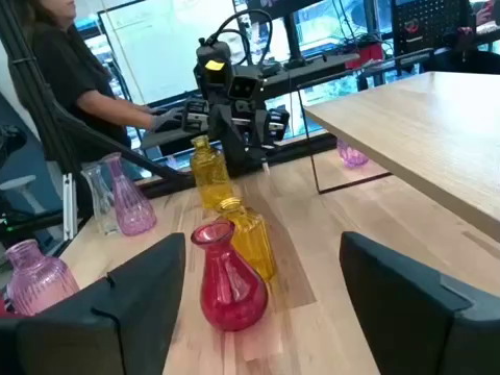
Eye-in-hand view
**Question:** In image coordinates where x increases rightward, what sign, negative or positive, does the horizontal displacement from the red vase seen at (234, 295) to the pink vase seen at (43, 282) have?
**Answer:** negative

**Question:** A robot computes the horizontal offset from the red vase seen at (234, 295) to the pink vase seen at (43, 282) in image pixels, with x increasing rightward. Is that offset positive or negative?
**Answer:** negative

